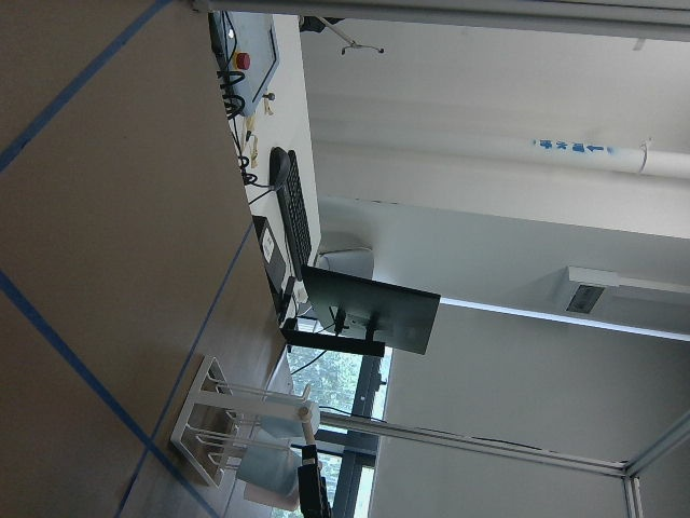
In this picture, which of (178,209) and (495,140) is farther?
(495,140)

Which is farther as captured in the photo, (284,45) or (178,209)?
(284,45)

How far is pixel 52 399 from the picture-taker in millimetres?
436

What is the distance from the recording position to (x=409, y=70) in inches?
105.00

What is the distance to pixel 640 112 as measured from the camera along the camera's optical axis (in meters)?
2.576

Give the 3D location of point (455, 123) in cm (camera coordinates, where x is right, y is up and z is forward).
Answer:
(60.5, 76.1, 275.9)

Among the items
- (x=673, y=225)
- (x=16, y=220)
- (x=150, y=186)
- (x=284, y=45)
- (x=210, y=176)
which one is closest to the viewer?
(x=16, y=220)

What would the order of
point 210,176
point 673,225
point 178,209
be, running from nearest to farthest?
point 178,209 → point 210,176 → point 673,225

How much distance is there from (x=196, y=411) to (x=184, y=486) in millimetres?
110

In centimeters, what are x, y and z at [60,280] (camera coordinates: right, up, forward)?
(-24.3, -1.5, 42.7)

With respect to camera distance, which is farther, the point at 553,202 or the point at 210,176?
the point at 553,202

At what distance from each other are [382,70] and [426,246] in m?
0.976

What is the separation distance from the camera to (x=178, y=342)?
25.81 inches

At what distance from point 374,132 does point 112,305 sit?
2.272 meters

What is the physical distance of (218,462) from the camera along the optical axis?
0.838 metres

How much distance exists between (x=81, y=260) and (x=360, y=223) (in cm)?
221.9

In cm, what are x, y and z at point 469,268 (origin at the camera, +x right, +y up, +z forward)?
(67.8, -3.4, 274.1)

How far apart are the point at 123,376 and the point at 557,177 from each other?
2.425 metres

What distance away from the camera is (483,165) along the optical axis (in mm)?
2584

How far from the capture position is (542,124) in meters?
2.709

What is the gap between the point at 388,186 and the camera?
254.3 cm

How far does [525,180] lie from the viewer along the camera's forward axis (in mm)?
2511

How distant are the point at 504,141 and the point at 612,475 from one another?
164.8 cm
